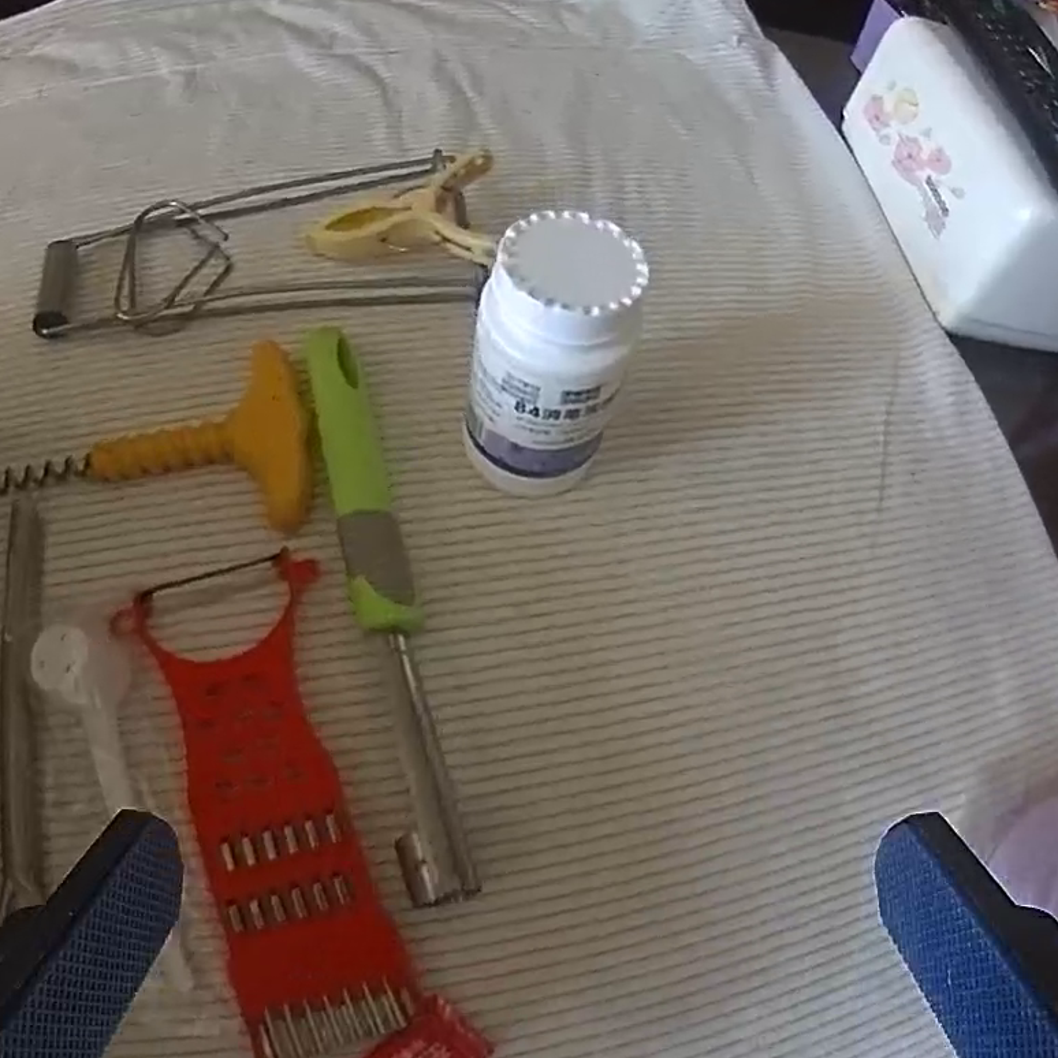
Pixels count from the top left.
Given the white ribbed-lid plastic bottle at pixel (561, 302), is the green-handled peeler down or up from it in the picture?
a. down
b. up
a
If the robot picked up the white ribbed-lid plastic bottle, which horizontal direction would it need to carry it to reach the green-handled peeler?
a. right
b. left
b
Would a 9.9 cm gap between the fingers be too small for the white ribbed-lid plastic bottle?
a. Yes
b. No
b
